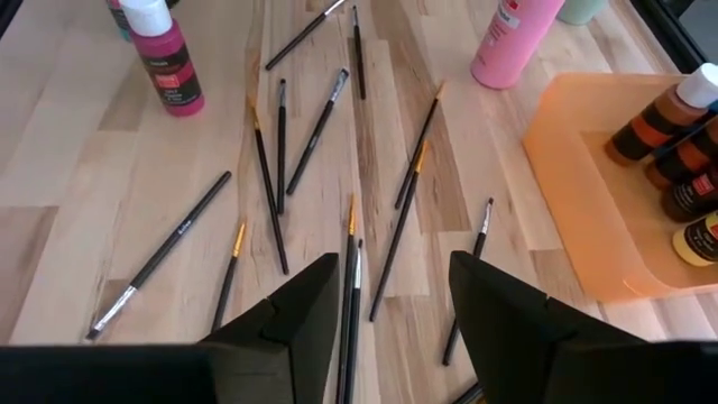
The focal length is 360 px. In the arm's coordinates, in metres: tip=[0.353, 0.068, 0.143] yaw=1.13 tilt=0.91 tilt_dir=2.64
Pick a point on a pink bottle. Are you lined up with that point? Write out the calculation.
Pink bottle: pixel (524, 17)
Where the gripper would land if lowered vertically: (364, 351)
Error right in the picture ≈ 0.131 m
Error up in the picture ≈ 0.256 m
Picture right, in the arm's axes = (cos(yaw), sin(yaw)) = (cos(1.13), sin(1.13)) = (0.427, 0.904)
Picture up, in the arm's axes = (-sin(yaw), cos(yaw)) = (-0.904, 0.427)
Move = error right · picture right + error up · picture up = 0.131 · (0.427, 0.904) + 0.256 · (-0.904, 0.427) = (-0.175, 0.228) m
Target = tip + move = (0.353, 0.068) + (-0.175, 0.228) = (0.178, 0.296) m
Length of the move = √((-0.175)² + 0.228²) = 0.287 m
Lined up (within 0.02 m)? 0.287 ≥ 0.02, so no
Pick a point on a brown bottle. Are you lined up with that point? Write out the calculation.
Brown bottle: pixel (677, 110)
Where the gripper would land if lowered vertically: (364, 351)
Error right in the picture ≈ 0.245 m
Error up in the picture ≈ 0.172 m
Picture right, in the arm's axes = (cos(yaw), sin(yaw)) = (cos(1.13), sin(1.13)) = (0.427, 0.904)
Picture up, in the arm's axes = (-sin(yaw), cos(yaw)) = (-0.904, 0.427)
Move = error right · picture right + error up · picture up = 0.245 · (0.427, 0.904) + 0.172 · (-0.904, 0.427) = (-0.051, 0.295) m
Target = tip + move = (0.353, 0.068) + (-0.051, 0.295) = (0.302, 0.363) m
Length of the move = √((-0.051)² + 0.295²) = 0.299 m
Lined up (within 0.02 m)? 0.299 ≥ 0.02, so no
